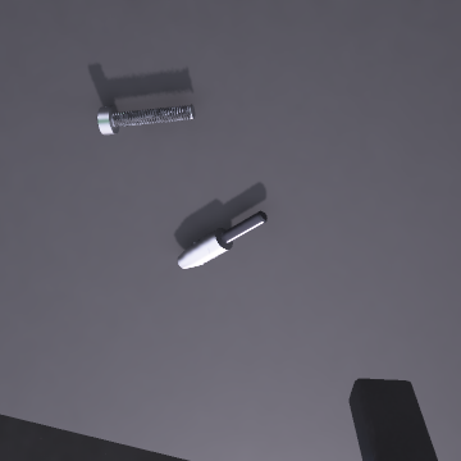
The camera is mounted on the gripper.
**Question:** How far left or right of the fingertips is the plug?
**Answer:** 1.8 cm to the right.

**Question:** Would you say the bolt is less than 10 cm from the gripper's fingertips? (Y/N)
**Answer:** Y.

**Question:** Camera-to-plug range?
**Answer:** 18.3 cm.

